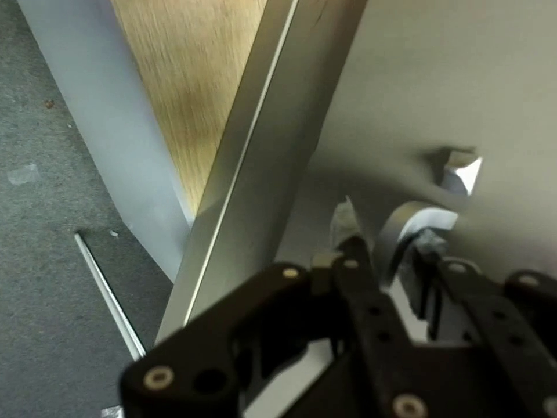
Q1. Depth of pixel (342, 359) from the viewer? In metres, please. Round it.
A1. Looks like 0.09 metres.

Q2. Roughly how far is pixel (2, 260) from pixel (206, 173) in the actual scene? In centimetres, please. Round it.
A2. Best guess: 101 centimetres.

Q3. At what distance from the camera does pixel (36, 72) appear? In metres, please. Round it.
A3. Around 1.06 metres.

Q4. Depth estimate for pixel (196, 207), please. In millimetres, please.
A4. About 419 millimetres.

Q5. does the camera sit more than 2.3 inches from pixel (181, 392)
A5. yes

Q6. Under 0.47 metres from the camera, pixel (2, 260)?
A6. no

